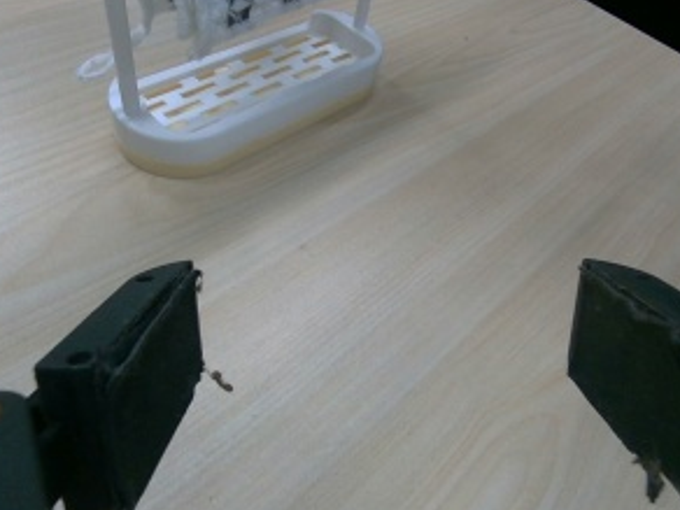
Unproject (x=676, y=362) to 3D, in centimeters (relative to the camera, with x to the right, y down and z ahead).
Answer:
(4.6, 1.5, 6.8)

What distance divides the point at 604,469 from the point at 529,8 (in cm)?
38.9

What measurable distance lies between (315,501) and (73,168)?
184 mm

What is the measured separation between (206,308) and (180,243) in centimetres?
3.5

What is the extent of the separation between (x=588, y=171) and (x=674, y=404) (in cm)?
27.3

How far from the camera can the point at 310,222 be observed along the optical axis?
245 millimetres

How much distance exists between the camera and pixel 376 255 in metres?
0.24

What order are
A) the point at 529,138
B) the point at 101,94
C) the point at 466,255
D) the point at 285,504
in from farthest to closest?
the point at 529,138 > the point at 101,94 > the point at 466,255 > the point at 285,504

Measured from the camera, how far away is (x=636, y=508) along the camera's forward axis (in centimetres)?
18.9

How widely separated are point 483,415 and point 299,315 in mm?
85

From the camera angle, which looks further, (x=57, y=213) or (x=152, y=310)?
(x=57, y=213)

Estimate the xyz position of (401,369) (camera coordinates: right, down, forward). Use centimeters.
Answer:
(2.5, 4.7, 20.6)

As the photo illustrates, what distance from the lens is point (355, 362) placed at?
204 millimetres

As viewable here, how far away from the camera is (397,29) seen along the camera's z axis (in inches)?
14.72

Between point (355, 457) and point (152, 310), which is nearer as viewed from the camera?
point (152, 310)

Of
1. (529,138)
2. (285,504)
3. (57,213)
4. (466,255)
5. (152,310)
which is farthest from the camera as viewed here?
(529,138)

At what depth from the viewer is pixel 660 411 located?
72 millimetres

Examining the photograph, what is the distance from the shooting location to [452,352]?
0.22 metres

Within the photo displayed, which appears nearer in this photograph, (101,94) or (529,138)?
(101,94)

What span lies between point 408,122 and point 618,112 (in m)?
0.17

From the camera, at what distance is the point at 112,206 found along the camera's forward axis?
0.23 metres

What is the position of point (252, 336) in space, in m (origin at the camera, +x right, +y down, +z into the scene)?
(-0.035, 0.033, 0.203)

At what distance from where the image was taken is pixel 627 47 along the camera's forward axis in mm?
423
